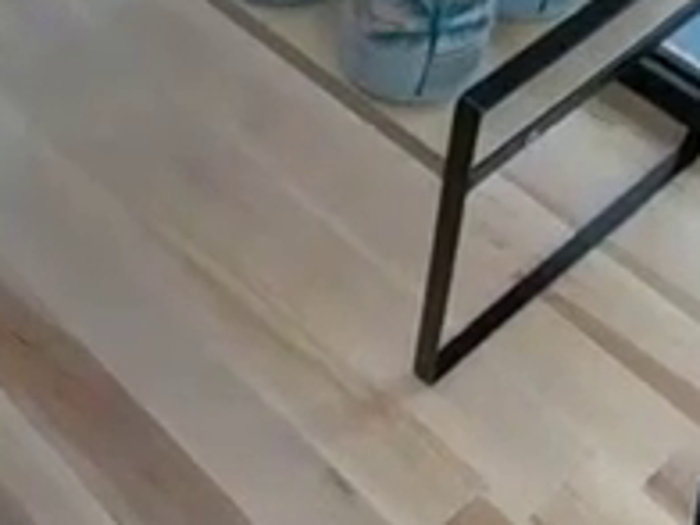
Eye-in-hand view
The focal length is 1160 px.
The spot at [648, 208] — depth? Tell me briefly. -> 23.8 in, roughly.
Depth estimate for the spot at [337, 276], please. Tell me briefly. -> I'd say 22.5 in.
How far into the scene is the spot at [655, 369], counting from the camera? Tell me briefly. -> Depth: 21.5 in.
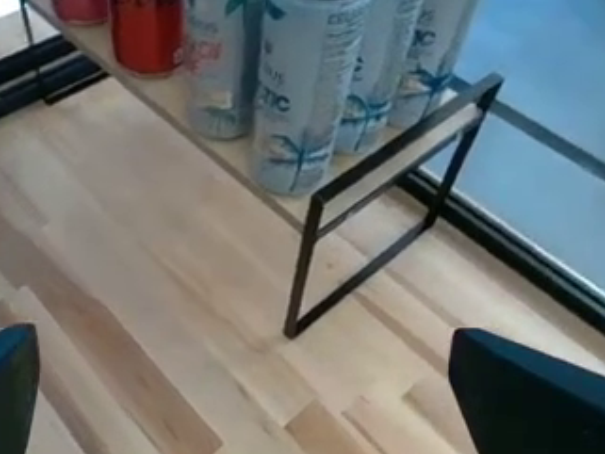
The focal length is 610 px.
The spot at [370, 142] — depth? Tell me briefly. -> 18.4 in, roughly.
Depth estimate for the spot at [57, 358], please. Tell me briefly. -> I'd say 19.2 in.
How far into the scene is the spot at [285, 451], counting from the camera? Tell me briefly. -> Depth: 18.6 in.
